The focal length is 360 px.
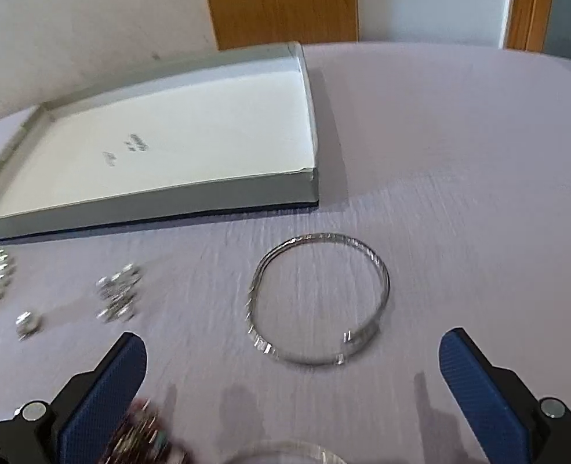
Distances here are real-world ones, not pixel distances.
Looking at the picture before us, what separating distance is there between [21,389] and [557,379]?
0.275 m

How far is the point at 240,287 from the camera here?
17.4 cm

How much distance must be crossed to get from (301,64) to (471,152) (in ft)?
0.554

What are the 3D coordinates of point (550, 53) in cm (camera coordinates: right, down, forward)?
(35.6, -24.2, 33.7)

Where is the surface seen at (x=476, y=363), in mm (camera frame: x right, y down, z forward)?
(52, 36, 83)

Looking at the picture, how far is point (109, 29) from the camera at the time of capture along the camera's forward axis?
35.2 cm

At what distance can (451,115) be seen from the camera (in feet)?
0.817

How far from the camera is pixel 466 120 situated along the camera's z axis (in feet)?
0.797

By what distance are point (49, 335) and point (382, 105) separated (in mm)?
283

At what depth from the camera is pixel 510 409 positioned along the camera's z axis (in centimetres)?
6.2

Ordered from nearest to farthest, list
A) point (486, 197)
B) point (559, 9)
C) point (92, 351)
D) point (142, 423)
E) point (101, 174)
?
point (142, 423) < point (92, 351) < point (486, 197) < point (101, 174) < point (559, 9)

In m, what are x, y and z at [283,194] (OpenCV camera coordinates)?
(-0.001, -0.020, 0.192)

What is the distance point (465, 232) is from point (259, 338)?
0.122 m

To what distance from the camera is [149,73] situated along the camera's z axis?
31.6 centimetres

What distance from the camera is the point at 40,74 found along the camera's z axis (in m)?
0.383

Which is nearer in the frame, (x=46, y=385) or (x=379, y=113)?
(x=46, y=385)

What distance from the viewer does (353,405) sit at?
131 millimetres

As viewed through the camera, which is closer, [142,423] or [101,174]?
[142,423]

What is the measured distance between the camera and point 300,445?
123 millimetres

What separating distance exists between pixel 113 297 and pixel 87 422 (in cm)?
12.0

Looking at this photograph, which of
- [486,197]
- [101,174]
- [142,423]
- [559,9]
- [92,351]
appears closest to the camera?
[142,423]

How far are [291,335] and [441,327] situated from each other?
0.068 m

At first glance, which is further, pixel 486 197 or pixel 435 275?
pixel 486 197
